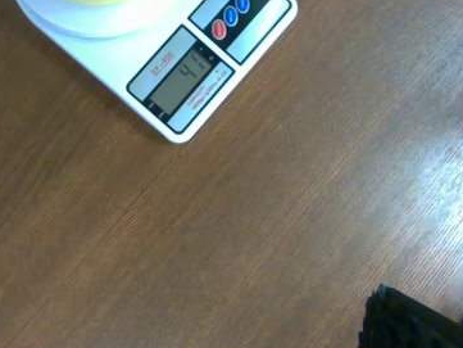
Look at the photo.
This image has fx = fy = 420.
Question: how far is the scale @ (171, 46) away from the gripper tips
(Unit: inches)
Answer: approximately 10.0 inches

